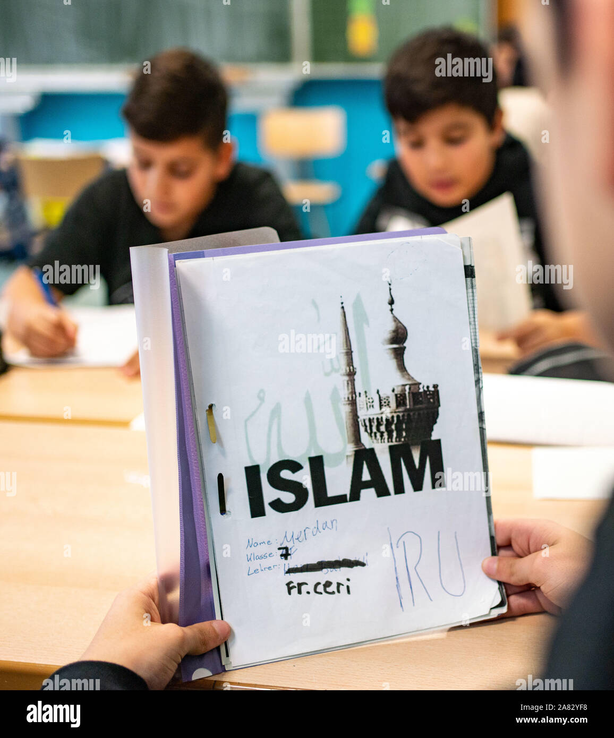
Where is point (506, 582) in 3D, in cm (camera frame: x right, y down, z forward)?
(18, 20, 67)

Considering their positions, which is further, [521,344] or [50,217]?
[50,217]

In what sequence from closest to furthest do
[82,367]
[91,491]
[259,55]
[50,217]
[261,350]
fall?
[261,350]
[91,491]
[82,367]
[50,217]
[259,55]

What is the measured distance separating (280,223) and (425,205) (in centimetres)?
42

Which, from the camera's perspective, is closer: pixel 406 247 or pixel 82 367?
pixel 406 247

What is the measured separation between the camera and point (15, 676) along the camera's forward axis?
0.63 metres

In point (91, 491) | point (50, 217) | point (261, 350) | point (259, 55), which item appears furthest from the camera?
point (259, 55)

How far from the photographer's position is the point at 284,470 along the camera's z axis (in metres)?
0.63

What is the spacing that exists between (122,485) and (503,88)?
382 centimetres

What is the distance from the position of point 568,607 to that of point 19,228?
4.46m

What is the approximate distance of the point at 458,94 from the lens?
5.53ft

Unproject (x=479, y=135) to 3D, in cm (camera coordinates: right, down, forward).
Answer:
(43, -58, 178)

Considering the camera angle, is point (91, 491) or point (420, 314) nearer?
point (420, 314)

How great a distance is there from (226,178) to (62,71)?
140 inches

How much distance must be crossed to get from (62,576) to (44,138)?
5358mm

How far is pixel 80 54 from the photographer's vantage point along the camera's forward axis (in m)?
4.80

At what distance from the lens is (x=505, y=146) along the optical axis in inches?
79.0

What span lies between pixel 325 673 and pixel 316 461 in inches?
6.9

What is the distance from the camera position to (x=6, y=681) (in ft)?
2.09

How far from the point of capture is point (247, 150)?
5.34m

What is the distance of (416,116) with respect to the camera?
170 centimetres

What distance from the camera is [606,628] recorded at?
33 cm
